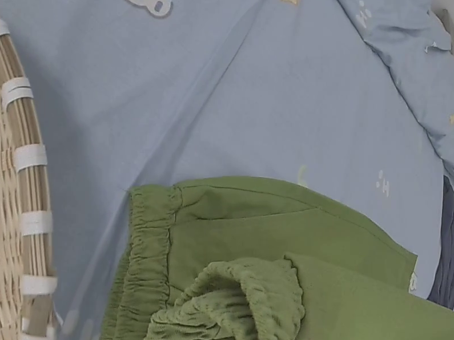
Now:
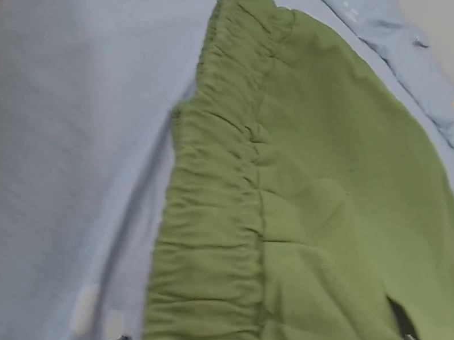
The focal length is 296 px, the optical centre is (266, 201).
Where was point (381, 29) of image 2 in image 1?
[394, 34]
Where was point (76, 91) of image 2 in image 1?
[63, 183]
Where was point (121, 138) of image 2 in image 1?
[93, 217]
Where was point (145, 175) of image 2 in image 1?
[108, 242]
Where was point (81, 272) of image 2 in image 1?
[70, 302]
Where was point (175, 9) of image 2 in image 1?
[149, 71]
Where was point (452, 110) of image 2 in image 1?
[446, 123]
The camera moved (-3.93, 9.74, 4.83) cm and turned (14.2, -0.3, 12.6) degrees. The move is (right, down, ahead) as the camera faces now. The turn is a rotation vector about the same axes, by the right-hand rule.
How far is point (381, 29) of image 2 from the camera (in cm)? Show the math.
Match in image 1: (394, 34)
Lens distortion: too large to triangulate
Depth: about 47.9 cm
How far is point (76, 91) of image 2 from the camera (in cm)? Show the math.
Match in image 1: (63, 183)
Lens distortion: too large to triangulate
Depth: about 10.2 cm
